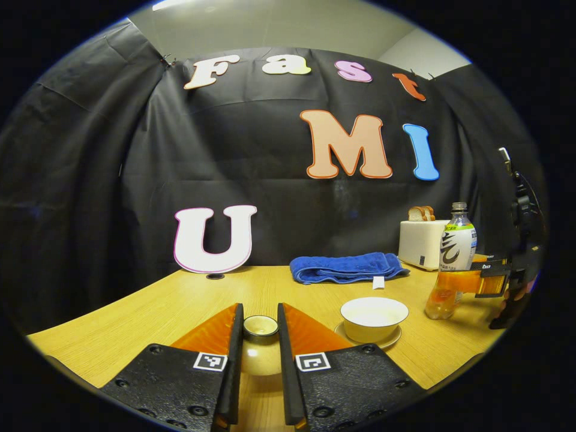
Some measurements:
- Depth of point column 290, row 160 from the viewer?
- Estimated at 661mm.
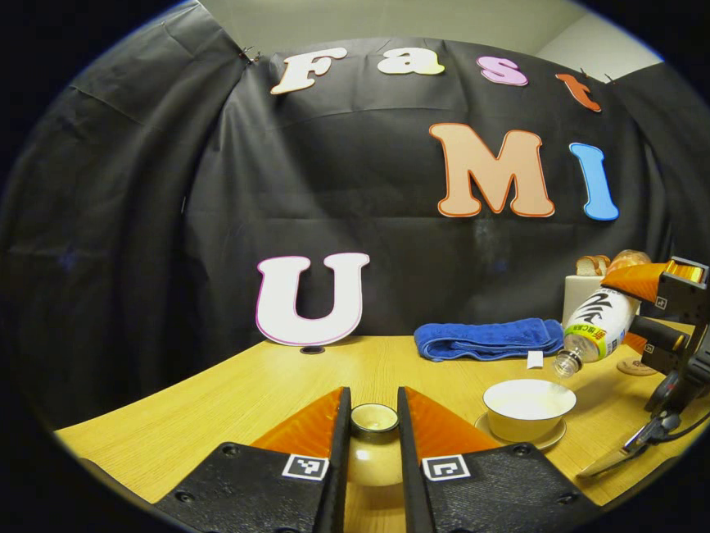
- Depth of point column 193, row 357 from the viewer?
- Estimated at 560mm.
